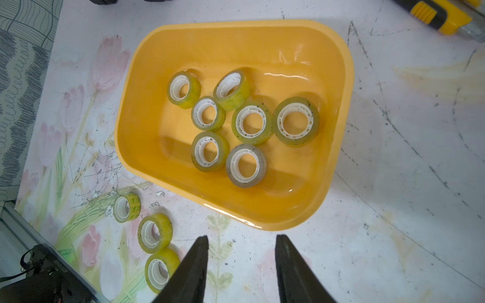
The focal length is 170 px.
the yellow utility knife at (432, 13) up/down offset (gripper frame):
Up: 12.1 cm
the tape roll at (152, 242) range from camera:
24.7 cm
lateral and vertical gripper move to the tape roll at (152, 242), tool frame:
Left: 12.8 cm / down: 13.6 cm
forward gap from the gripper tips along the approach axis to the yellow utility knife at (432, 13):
12.2 cm
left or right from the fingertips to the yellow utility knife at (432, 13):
Right
